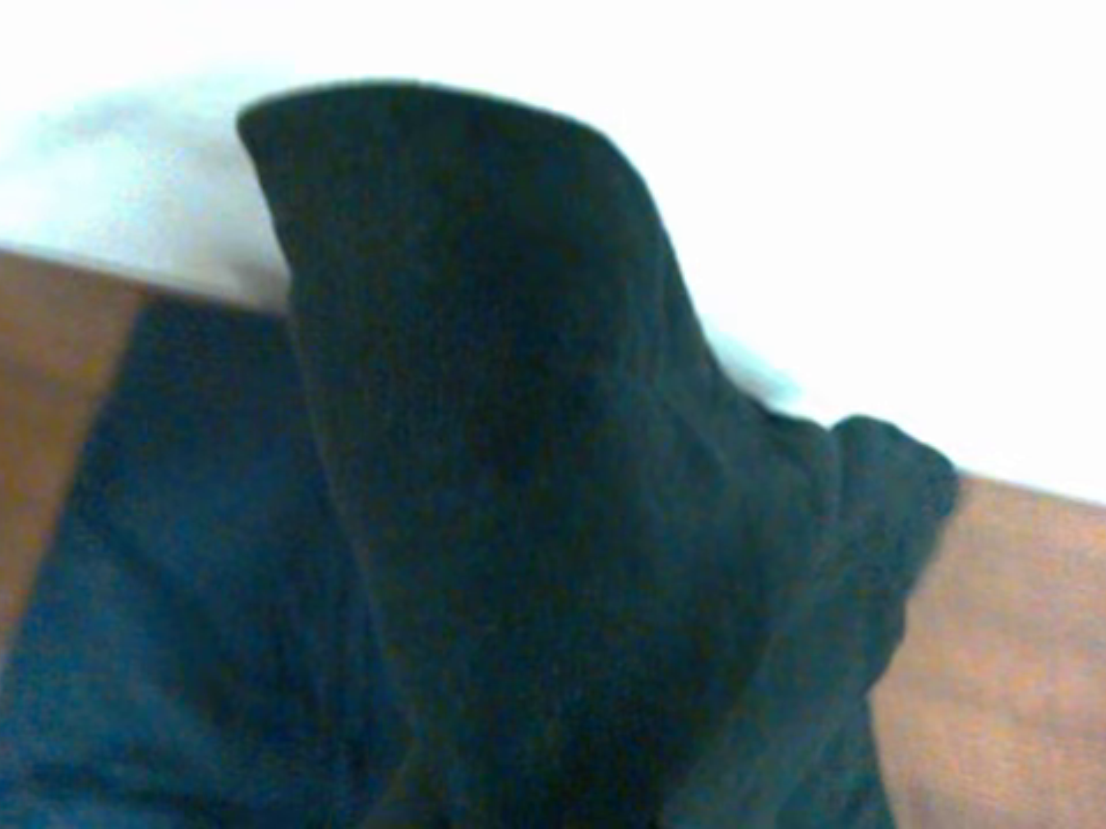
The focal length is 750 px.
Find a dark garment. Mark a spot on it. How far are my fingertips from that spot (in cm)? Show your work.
Where the fingertips would meet: at (510, 681), depth ≈ 9.5 cm
Dark garment: at (226, 691), depth ≈ 29.4 cm
Forward = object depth - fingertip depth = 29.4 - 9.5 = 19.9 cm
Right of the fingertips ≈ -11.4 cm
Down from the fingertips ≈ 7.5 cm
Straight-line distance = √(forward² + right² + down²) = √(19.9² + (-11.4)² + 7.5²) = 24.1 cm
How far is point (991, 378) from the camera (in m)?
0.298
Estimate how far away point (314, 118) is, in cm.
27.3
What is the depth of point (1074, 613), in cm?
32.2
